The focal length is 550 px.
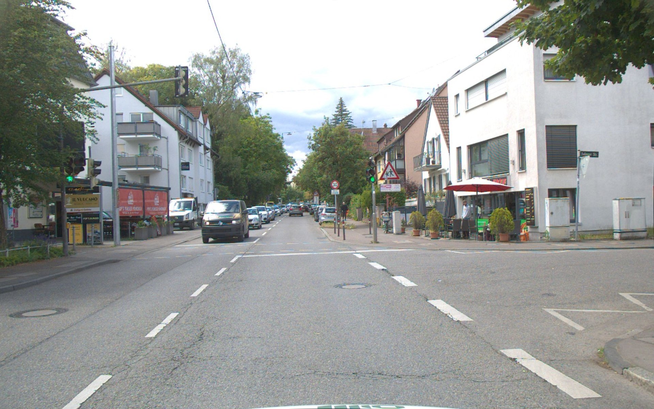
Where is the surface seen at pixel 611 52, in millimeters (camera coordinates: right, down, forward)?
(3764, -1911, 7425)

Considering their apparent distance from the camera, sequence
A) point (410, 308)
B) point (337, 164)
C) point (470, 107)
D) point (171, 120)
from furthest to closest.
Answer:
1. point (171, 120)
2. point (337, 164)
3. point (470, 107)
4. point (410, 308)

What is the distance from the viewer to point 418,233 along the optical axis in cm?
2631

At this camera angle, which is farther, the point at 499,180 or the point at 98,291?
the point at 499,180

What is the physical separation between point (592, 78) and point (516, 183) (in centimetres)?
1548

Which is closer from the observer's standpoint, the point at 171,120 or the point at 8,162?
the point at 8,162

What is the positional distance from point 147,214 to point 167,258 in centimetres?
1387

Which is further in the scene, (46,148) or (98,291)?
(46,148)

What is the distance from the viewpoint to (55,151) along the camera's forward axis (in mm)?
18293

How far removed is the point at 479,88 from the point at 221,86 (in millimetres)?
48182

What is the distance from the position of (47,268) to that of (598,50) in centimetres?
1392

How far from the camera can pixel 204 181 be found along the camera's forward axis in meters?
58.2

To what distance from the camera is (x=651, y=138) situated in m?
22.8

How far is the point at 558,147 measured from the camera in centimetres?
2214

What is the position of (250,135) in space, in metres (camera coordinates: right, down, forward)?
(-10.85, -8.30, 72.85)

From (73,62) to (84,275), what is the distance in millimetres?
5355

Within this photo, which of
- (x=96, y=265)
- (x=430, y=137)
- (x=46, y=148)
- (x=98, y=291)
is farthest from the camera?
(x=430, y=137)

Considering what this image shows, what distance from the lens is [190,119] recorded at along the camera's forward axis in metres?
53.7

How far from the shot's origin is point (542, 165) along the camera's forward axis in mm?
21925

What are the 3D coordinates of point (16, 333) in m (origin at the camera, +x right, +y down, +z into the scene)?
(-4.07, 1.62, 7.09)

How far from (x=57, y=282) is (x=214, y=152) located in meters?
60.3

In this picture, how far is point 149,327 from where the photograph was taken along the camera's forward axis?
734 cm

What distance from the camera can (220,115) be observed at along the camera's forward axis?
2782 inches
